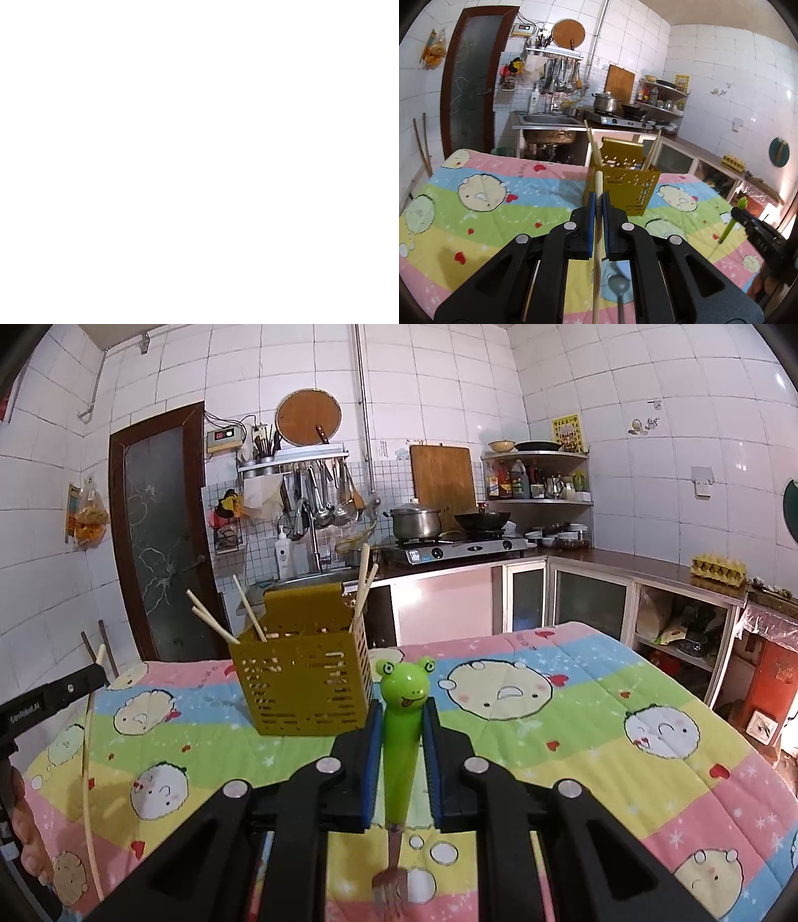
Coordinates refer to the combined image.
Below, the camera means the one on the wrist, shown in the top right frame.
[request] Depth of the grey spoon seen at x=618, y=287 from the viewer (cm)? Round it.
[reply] 18 centimeters.
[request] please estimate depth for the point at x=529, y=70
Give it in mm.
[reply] 1074 millimeters.
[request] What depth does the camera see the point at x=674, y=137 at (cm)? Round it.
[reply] 179 centimeters.
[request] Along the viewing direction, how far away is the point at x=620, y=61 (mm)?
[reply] 1654 millimeters.
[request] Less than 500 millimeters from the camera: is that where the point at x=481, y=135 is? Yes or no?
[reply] No.
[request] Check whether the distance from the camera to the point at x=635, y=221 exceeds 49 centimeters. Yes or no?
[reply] No.
